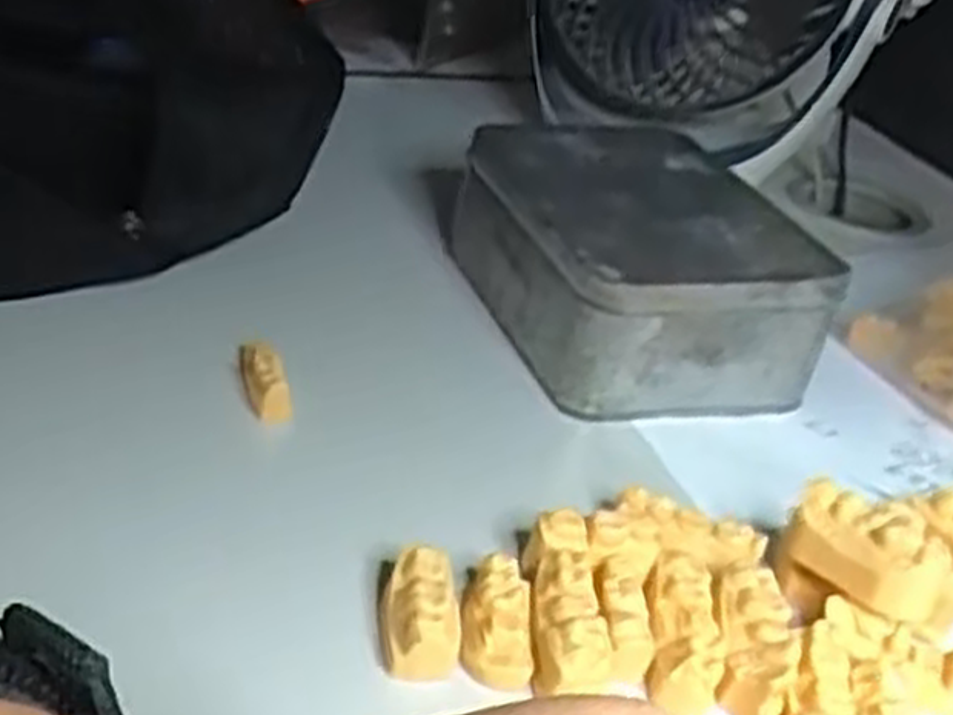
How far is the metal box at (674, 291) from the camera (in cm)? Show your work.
Opposite edges: (454, 261), (846, 264)
Physical span ≈ 13.9 cm
Span in pixels = sqrt((846 - 454)^2 + (264 - 261)^2) = 392 px
Focal length ≈ 1220 px
Distance from the camera = focal length * physical span / span in pixels = 1220 * 13.9 / 392 = 43.3 cm
